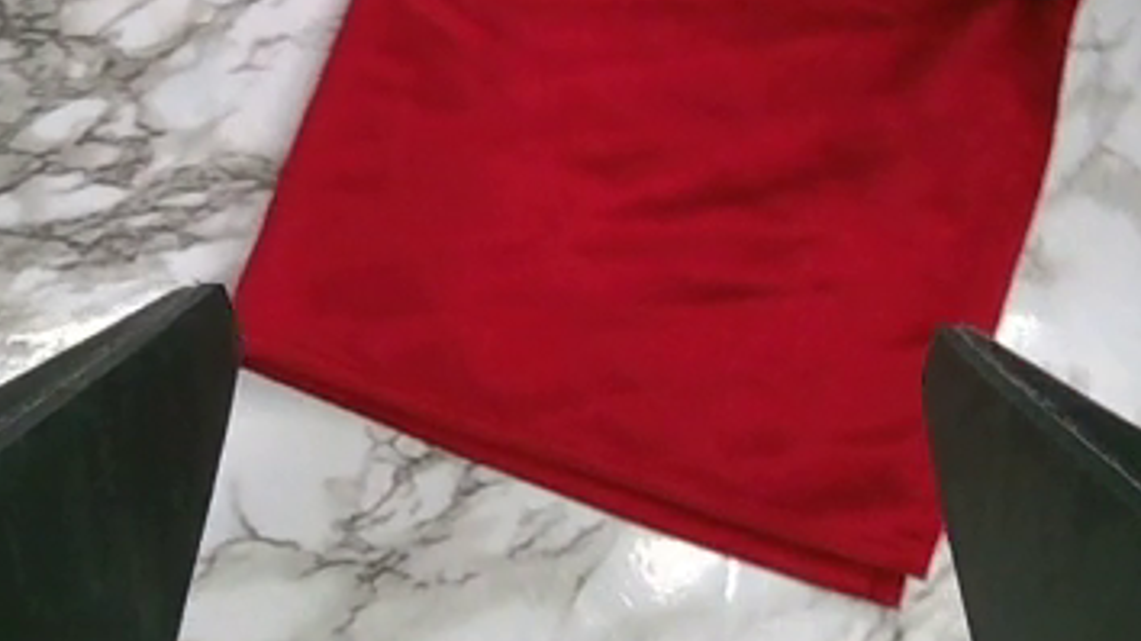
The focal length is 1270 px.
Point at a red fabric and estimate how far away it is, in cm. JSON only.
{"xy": [672, 133], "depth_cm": 40.1}
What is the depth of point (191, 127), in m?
0.363
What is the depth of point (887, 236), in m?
0.419
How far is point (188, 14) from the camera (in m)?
0.368
